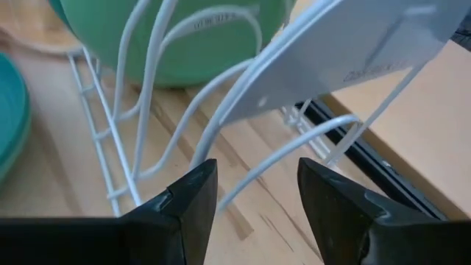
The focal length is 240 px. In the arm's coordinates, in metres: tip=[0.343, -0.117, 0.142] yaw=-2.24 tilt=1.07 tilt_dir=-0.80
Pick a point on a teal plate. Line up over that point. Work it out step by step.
Teal plate: at (15, 111)
Going straight down, the gripper lands at: (208, 253)
Gap right in the image ~ -0.190 m
Gap up in the image ~ 0.093 m
Image right, in the arm's axes = (cos(yaw), sin(yaw)) = (cos(-2.24), sin(-2.24)) = (-0.620, -0.784)
Image up, in the arm's axes = (-sin(yaw), cos(yaw)) = (0.784, -0.620)
Move = gap right * image right + gap up * image up = -0.190 * (-0.620, -0.784) + 0.093 * (0.784, -0.620) = (0.191, 0.091) m
Target = tip + move = (0.343, -0.117) + (0.191, 0.091) = (0.534, -0.026) m
Distance to move = sqrt(0.191**2 + 0.091**2) = 0.212 m
Lined up to begin with (within 0.02 m)? 0.212 >= 0.02, so no
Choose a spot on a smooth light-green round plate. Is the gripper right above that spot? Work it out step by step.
Smooth light-green round plate: at (218, 46)
Going straight down, the gripper lands at: (208, 253)
Gap right in the image ~ -0.018 m (measured parallel to the ground, though from here the point appears right of the landing spot)
Gap up in the image ~ 0.195 m
Image right, in the arm's axes = (cos(yaw), sin(yaw)) = (cos(-2.24), sin(-2.24)) = (-0.620, -0.784)
Image up, in the arm's axes = (-sin(yaw), cos(yaw)) = (0.784, -0.620)
Move = gap right * image right + gap up * image up = -0.018 * (-0.620, -0.784) + 0.195 * (0.784, -0.620) = (0.164, -0.107) m
Target = tip + move = (0.343, -0.117) + (0.164, -0.107) = (0.507, -0.224) m
Distance to move = sqrt(0.164**2 + (-0.107)**2) = 0.196 m
Lined up (within 0.02 m)? 0.196 >= 0.02, so no
